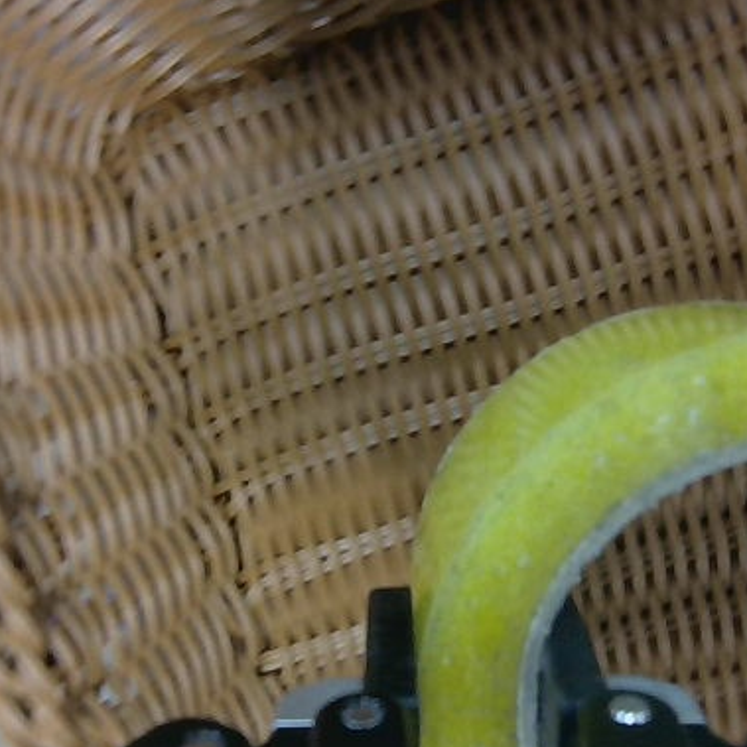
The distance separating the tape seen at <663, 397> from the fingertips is 61 millimetres.
